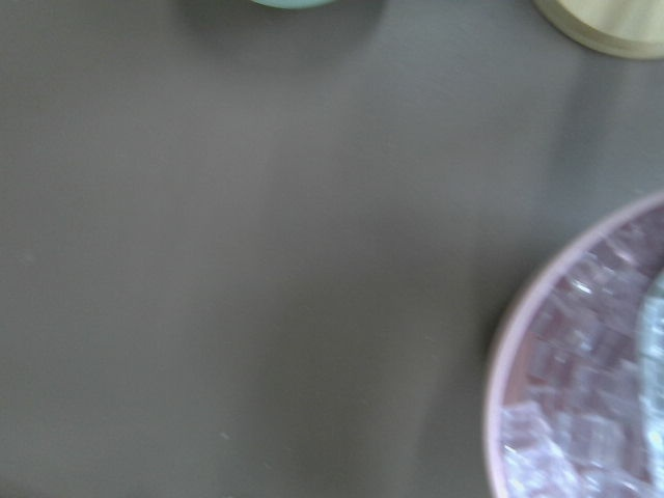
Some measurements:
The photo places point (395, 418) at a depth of 288 mm.
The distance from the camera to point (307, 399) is 293 mm.
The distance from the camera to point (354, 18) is 294 mm.
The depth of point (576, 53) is 282 mm.
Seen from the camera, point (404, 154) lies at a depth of 291 mm.
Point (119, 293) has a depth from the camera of 304 mm.
